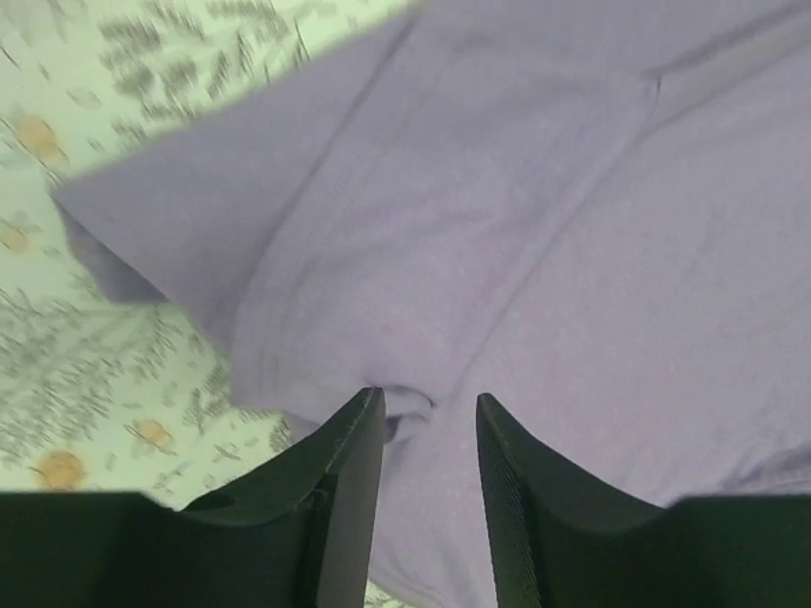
<question>To centre the lavender cloth at pixel (624, 192) in the photo, should the lavender cloth at pixel (624, 192) be slid right or left, as seen from the camera?</question>
<answer>left</answer>
<question>If someone accidentally deleted half the image and the part of the lavender cloth at pixel (624, 192) vanished, which half went, left or right?</question>
<answer>right</answer>
